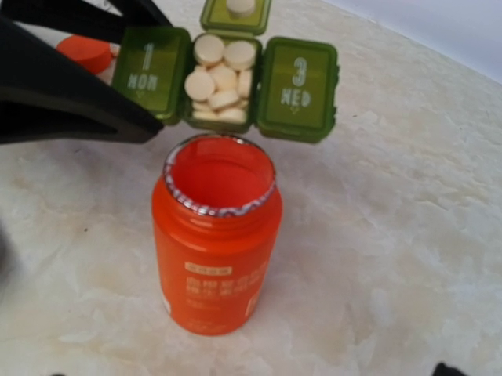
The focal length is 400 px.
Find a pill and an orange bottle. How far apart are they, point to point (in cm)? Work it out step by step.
Pill: pixel (199, 84), depth ≈ 14.8 cm
Orange bottle: pixel (236, 236), depth ≈ 14.3 cm
Difference in the image plane ≈ 5.8 cm
Depth difference = 14.8 − 14.3 = 0.5 cm
Total distance = √(difference in the image plane² + depth difference²) = √(5.8² + 0.5²) = 5.8 cm
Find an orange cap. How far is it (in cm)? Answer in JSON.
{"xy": [89, 52], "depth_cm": 33.9}
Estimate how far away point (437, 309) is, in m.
0.231
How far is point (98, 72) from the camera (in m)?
0.349
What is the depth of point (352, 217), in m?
0.272
